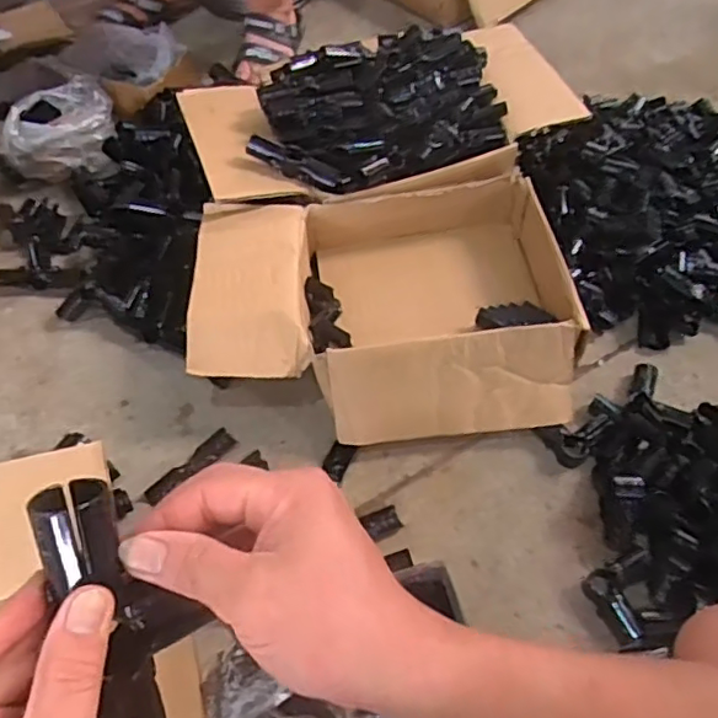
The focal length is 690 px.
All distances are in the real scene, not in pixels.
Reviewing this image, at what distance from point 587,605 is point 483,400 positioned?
26.4cm

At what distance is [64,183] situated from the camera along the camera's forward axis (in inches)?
45.61

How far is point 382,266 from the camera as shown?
1.008 meters

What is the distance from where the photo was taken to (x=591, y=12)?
1.589 meters

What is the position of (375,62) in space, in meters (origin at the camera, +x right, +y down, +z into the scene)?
(0.025, -0.449, 1.039)

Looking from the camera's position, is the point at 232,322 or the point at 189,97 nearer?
the point at 232,322

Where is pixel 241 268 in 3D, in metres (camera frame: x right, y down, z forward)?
(-0.146, -0.112, 0.851)

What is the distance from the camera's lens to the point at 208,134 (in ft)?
3.304

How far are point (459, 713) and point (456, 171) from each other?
0.860 m

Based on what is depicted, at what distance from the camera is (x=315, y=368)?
85.0 cm

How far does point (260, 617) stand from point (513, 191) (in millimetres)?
863

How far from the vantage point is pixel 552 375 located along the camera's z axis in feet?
2.803

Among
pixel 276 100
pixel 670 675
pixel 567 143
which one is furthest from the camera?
pixel 567 143

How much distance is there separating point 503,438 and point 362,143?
462 millimetres

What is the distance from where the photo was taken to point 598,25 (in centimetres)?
159.2

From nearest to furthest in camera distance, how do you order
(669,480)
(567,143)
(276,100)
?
1. (669,480)
2. (276,100)
3. (567,143)

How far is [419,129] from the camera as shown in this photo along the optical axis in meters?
1.010

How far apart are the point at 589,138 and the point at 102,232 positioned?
788 mm

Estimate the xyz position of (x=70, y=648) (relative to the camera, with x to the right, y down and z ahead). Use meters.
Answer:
(-0.113, 0.114, 0.269)

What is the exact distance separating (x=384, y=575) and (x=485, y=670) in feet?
0.176

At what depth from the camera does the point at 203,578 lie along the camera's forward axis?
0.287 metres

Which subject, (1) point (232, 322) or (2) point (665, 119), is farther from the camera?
(2) point (665, 119)

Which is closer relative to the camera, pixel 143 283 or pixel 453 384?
pixel 453 384
